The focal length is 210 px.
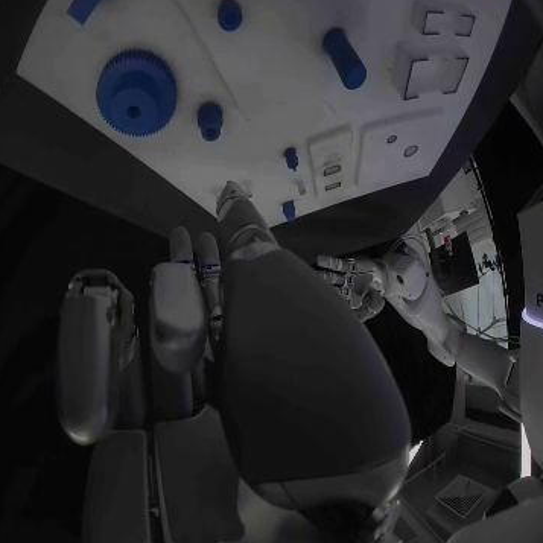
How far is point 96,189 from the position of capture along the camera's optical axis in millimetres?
181

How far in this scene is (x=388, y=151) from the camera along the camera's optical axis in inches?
9.10

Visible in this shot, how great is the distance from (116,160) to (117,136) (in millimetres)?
33

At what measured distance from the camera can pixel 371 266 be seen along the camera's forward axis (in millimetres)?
418

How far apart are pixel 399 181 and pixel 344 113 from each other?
0.660 ft

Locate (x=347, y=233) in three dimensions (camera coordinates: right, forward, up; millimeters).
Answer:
(200, 518, 80)

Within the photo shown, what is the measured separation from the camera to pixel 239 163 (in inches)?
8.75

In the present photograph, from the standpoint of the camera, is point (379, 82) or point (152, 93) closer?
point (152, 93)

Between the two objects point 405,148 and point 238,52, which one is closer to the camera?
point 238,52

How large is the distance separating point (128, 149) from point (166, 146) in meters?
0.039

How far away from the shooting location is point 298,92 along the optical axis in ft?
0.462

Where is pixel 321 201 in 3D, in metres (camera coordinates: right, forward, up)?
(0.087, 0.341, 0.096)

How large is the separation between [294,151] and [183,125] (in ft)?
0.396

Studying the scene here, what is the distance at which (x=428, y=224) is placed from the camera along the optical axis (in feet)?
4.354

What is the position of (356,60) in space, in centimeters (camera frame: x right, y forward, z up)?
(5.3, 9.3, 10.1)

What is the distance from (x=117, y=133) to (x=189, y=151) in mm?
72

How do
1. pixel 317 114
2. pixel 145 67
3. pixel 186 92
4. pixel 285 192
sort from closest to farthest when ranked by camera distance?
1. pixel 145 67
2. pixel 186 92
3. pixel 317 114
4. pixel 285 192

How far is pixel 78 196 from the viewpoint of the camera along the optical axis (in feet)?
0.578

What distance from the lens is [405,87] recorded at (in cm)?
13.2

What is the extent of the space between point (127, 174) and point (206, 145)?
96mm

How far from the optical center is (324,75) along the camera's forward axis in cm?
12.8

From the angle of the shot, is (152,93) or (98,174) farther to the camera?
(98,174)

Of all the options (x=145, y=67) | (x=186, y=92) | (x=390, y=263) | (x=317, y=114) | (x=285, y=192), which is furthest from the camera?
(x=390, y=263)
